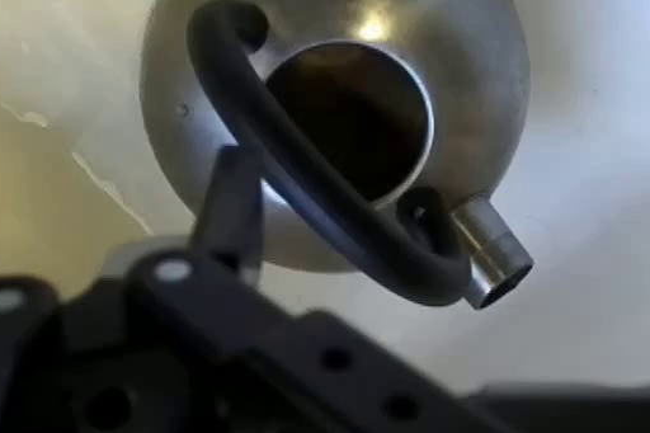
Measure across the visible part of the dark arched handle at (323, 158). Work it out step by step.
Physical size ≈ 13.1 cm
Edges: (192, 19), (456, 299)
Size in pixels = √((456 - 192)² + (299 - 19)²) = 385 px
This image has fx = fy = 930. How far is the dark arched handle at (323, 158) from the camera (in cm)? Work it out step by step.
Depth = focal length × physical size / size in pixels = 930 × 13.1 / 385 = 31.6 cm
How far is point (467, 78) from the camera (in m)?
0.397
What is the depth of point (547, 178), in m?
0.522
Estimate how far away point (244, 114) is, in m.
0.292
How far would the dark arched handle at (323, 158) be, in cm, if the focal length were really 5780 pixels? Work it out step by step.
Depth = focal length × physical size / size in pixels = 5780 × 13.1 / 385 = 196.7 cm
